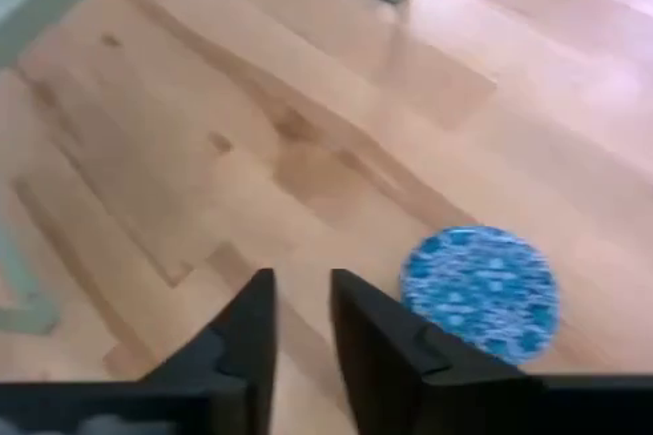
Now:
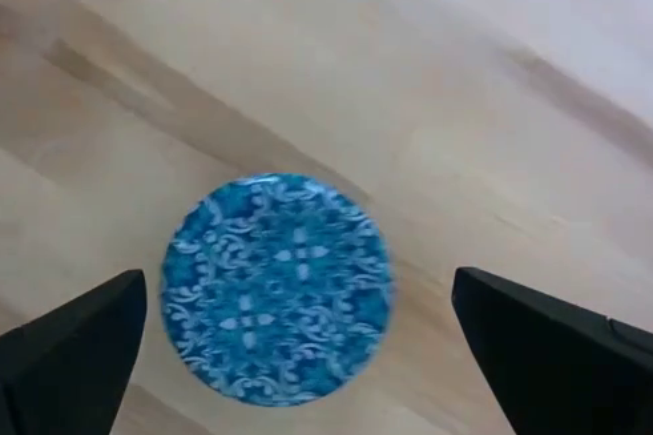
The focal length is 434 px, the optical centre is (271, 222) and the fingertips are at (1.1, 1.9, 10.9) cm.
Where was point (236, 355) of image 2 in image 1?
[445, 327]
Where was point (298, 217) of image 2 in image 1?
[497, 252]
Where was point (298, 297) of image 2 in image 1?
[490, 301]
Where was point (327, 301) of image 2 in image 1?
[511, 307]
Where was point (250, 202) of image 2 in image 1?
[466, 238]
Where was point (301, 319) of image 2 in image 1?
[491, 314]
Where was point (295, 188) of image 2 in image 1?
[496, 234]
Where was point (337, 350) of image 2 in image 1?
[515, 338]
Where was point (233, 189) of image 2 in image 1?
[456, 229]
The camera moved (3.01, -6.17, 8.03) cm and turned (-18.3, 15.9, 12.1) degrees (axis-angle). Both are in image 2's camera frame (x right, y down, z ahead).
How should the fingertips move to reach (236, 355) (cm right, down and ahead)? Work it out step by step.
In image 1: (445, 327)
Lens distortion: small
Corrected for the turn = (445, 327) rotated by (18.3, -15.9, -12.1) degrees = (317, 161)
Disparity in y = 161 - 355 = -194 px
Pixels from centre = 161 - 222 = -61 px
Depth = (focal length · move down - pixels from centre · move ahead) / disparity = (434 · (-6.17) - (-61) · 8.03) / (-194) = (-2677.78 - (-489.83)) / (-194) = -2187.95 / (-194) = 11.3 cm
Right of the camera = (x - centre x) · depth / focal length = (236 - 271) · 11.3 / 434 = -0.9 cm
Down from the camera = (y - centre y) · depth / focal length = (355 - 222) · 11.3 / 434 = 3.5 cm
From the fingertips = (right, down, depth) - fingertips = (-0.9, 3.5, 11.3) - (1.1, 1.9, 10.9) = (-2.0, 1.6, 0.4) cm
Between the fingers? maybe
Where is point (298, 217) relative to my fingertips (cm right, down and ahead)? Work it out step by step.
In image 1: (497, 252)
Lens distortion: small
Corrected for the turn = (497, 252) rotated by (18.3, -15.9, -12.1) degrees = (353, 81)
Disparity in y = 81 - 217 = -136 px
Pixels from centre = 81 - 222 = -141 px
Depth = (focal length · move down - pixels from centre · move ahead) / disparity = (434 · (-6.17) - (-141) · 8.03) / (-136) = (-2677.78 - (-1132.23)) / (-136) = -1545.55 / (-136) = 11.4 cm
Right of the camera = (x - centre x) · depth / focal length = (298 - 271) · 11.4 / 434 = 0.7 cm
Down from the camera = (y - centre y) · depth / focal length = (217 - 222) · 11.4 / 434 = -0.1 cm
From the fingertips = (right, down, depth) - fingertips = (0.7, -0.1, 11.4) - (1.1, 1.9, 10.9) = (-0.4, -2.0, 0.5) cm
Between the fingers? maybe
